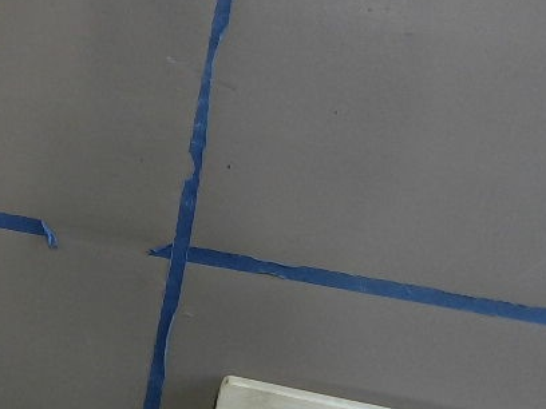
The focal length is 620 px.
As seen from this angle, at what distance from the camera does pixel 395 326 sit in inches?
15.23

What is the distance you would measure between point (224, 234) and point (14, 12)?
19.8 cm

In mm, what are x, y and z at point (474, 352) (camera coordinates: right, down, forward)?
(120, 88, 388)

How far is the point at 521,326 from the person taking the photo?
38.8 cm

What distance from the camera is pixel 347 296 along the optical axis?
1.268 ft

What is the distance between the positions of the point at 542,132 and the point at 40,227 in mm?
315

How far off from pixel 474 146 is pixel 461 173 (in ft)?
0.060

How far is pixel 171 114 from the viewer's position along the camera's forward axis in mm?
384

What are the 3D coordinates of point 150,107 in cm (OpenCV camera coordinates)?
(-7.7, -6.1, 38.4)

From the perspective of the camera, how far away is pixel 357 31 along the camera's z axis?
0.385 metres

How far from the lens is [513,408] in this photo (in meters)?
0.388

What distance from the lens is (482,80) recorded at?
15.22 inches

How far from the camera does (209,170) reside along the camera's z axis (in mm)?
385

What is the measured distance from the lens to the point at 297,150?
1.265 feet

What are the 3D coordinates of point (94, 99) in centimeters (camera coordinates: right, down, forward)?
(-11.4, -6.7, 38.3)

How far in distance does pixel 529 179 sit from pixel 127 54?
25.9 cm

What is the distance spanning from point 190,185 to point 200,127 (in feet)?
0.120

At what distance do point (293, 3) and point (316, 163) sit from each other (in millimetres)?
102
